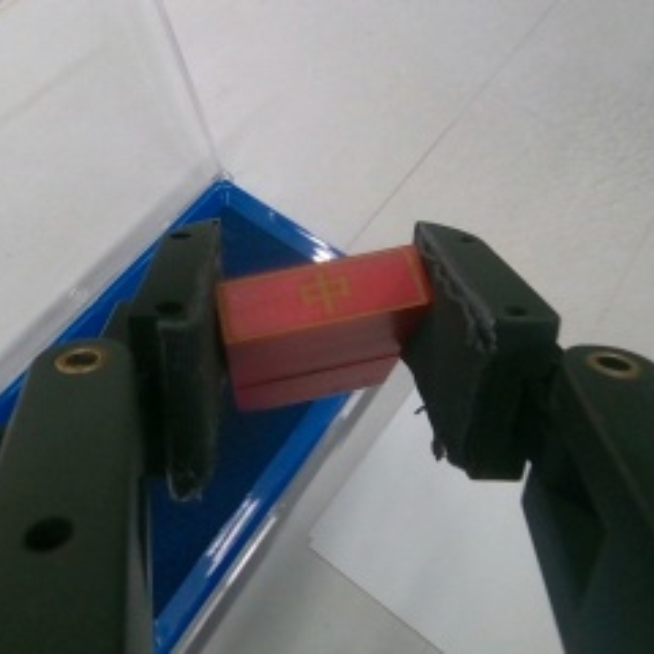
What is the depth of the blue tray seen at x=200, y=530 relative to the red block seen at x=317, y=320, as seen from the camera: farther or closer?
farther
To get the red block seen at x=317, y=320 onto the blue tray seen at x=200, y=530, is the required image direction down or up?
down
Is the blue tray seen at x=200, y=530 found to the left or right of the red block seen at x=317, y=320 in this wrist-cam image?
left
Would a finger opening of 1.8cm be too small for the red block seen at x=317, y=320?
Yes.
